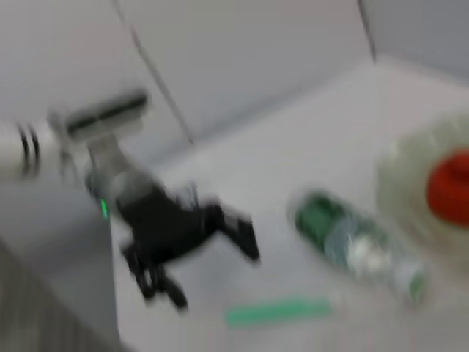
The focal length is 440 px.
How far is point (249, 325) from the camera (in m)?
0.47
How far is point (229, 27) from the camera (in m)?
0.81
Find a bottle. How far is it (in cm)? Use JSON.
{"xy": [351, 246], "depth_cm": 46.2}
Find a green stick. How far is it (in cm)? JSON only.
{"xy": [278, 312], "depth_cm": 47.1}
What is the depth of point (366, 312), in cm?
43.0
